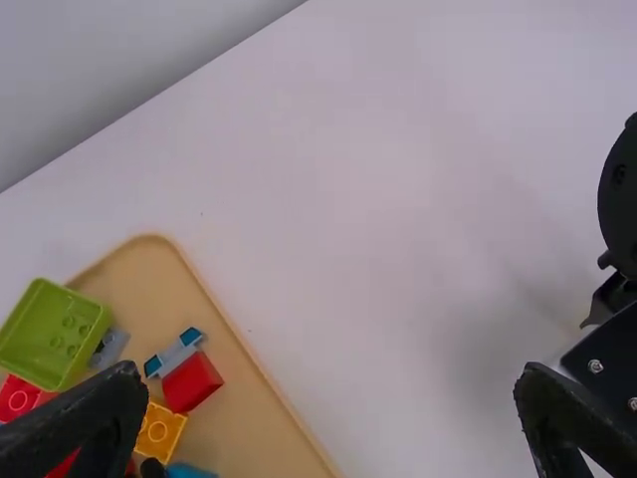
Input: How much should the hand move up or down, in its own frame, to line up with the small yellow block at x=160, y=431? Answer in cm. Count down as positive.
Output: 16.3
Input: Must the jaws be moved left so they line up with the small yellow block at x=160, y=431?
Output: yes
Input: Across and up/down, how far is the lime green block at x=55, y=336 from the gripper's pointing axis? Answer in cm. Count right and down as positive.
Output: [-20.9, 12.2]
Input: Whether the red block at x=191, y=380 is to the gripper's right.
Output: no
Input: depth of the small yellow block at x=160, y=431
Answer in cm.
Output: 26.8
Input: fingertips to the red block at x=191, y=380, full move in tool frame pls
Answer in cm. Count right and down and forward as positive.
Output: [-9.8, 13.8, 13.5]
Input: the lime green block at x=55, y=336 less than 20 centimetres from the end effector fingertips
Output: no
